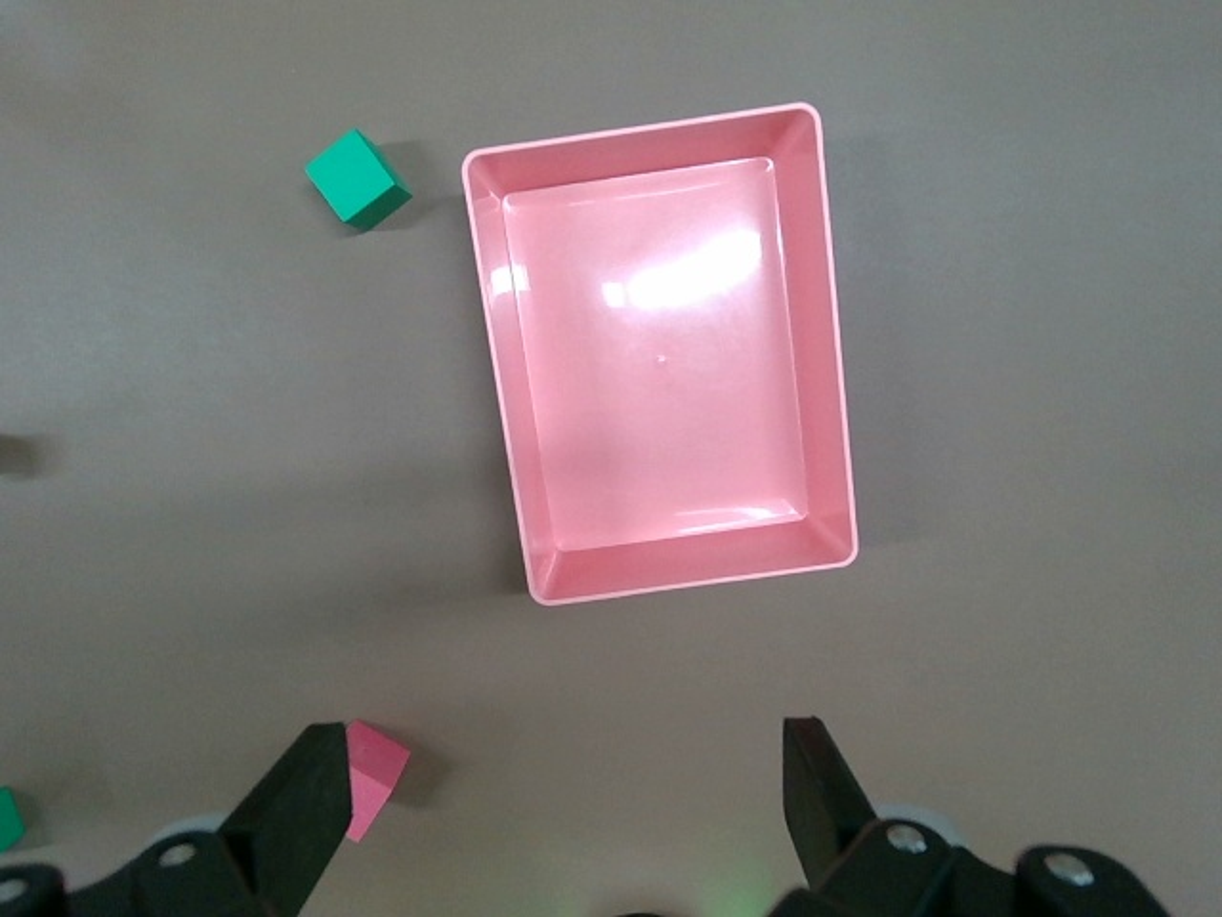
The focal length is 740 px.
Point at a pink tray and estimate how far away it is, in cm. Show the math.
Pixel: (825, 344)
Edge pixels: (638, 129), (703, 583)
Span in pixels = sqrt((703 - 638)^2 + (583 - 129)^2) = 459 px
Physical span ≈ 32.0 cm
Distance from the camera = focal length * physical span / span in pixels = 740 * 32.0 / 459 = 51.6 cm
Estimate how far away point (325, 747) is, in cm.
13.8
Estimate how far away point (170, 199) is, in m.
0.589
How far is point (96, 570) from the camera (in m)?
0.642
